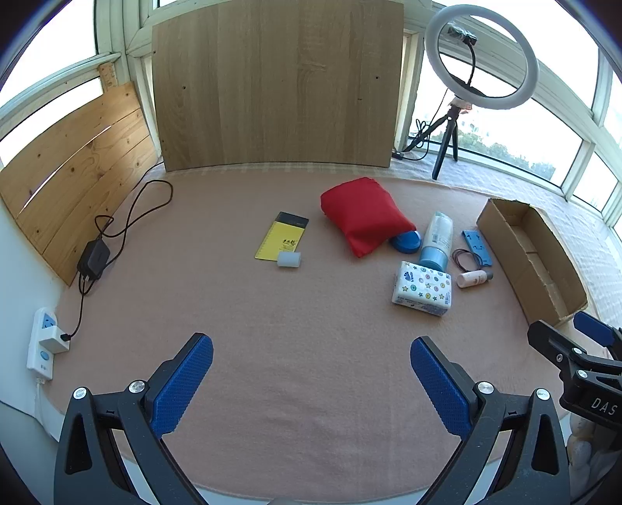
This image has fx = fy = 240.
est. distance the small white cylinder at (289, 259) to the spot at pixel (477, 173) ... 621 mm
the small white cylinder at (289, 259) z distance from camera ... 317 mm
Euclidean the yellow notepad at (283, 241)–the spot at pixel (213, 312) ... 143 mm
